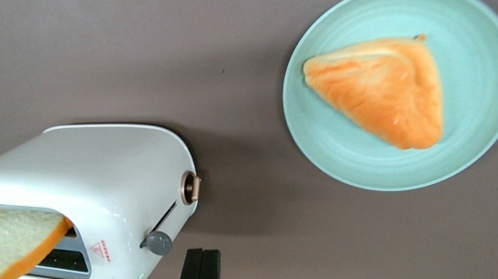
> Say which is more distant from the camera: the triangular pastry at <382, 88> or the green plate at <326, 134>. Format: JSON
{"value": "green plate"}
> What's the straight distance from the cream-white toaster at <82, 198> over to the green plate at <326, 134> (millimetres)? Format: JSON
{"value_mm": 248}
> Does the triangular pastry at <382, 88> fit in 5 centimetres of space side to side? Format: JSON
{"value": false}
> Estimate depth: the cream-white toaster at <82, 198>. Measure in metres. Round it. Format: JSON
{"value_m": 0.30}
